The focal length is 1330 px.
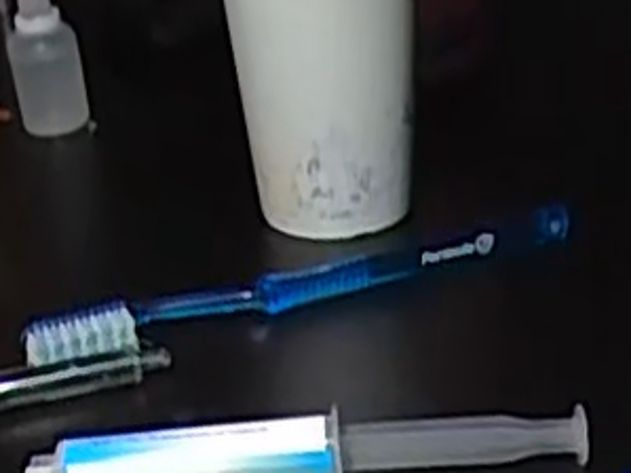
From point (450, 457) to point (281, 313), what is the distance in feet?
0.34

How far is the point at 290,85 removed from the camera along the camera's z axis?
445 mm

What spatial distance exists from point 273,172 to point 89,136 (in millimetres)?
146

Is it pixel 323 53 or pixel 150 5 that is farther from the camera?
pixel 150 5

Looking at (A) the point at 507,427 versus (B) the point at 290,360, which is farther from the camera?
(B) the point at 290,360

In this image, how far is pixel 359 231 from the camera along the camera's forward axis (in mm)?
474

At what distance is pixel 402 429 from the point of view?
351 mm

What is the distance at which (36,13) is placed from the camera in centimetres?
55.0

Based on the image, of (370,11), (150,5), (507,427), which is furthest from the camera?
(150,5)

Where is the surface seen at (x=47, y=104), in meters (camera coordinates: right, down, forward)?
(-0.116, -0.057, 0.575)

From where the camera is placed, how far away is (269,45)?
0.44 meters

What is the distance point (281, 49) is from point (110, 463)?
16.0cm

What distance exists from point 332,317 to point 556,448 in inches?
4.52

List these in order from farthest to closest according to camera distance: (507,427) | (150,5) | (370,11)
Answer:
(150,5), (370,11), (507,427)

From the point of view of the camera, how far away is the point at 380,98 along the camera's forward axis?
17.66 inches

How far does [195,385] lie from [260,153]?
3.77 inches

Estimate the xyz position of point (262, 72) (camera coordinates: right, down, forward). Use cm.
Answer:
(-1.8, -5.5, 45.0)

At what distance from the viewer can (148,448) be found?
1.137 ft

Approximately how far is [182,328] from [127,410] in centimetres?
3.8

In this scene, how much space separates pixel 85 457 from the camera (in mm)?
348

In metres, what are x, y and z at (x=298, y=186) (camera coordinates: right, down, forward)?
(-0.006, -0.017, 0.462)

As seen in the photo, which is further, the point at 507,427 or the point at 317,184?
the point at 317,184

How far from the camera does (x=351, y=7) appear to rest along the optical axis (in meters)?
0.43
